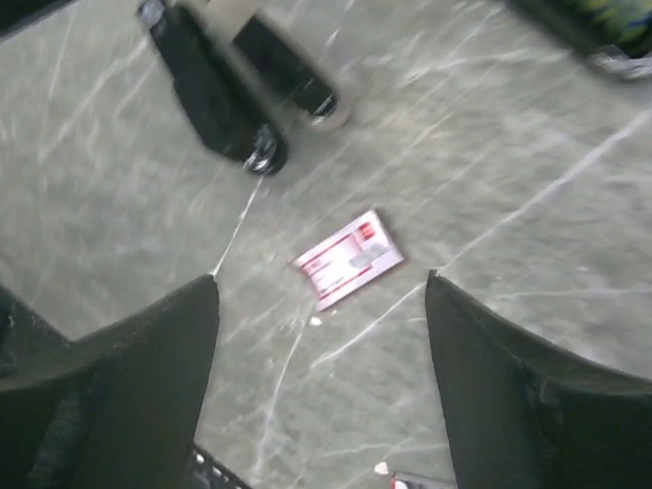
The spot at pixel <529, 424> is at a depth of 67 mm.
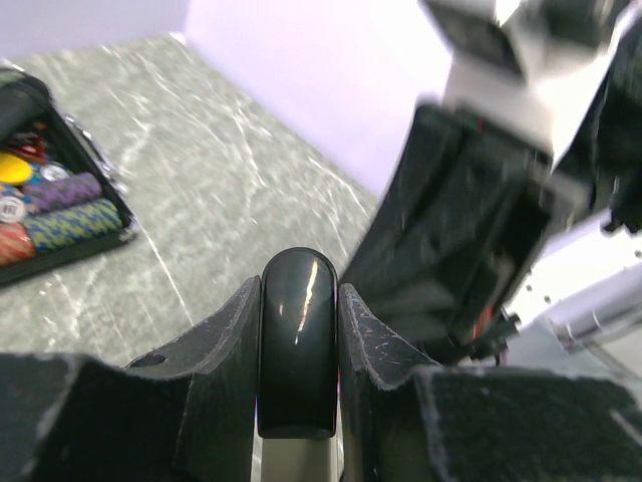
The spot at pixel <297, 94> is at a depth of 778 mm.
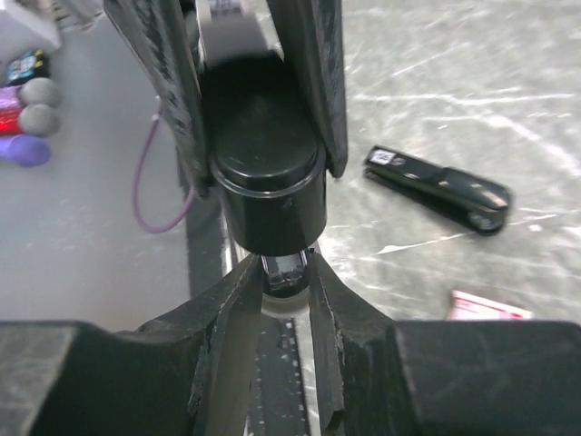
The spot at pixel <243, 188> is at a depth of 80 mm.
